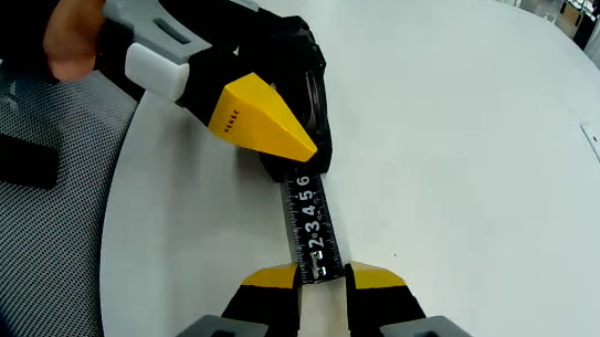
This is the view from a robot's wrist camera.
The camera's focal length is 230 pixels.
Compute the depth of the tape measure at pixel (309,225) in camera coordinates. around 120 millimetres
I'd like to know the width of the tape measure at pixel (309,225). around 23 millimetres
